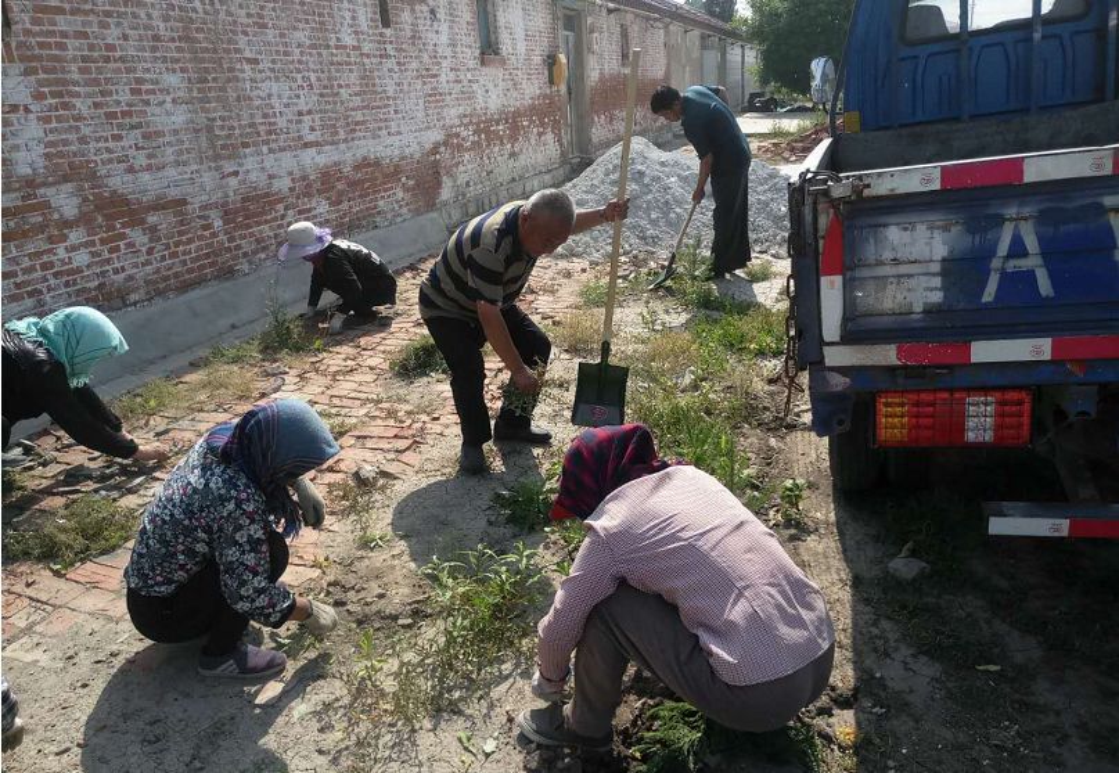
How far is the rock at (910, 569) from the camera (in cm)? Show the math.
Opposite edges: (887, 567), (929, 570)
Real size ~ 16.5 cm
Apparent size = sqrt((929 - 887)**2 + (570 - 567)**2) = 42 px
Focal length ~ 830 px
Distance from the camera = focal length * real size / apparent size = 830 * 16.5 / 42 = 326.1 cm
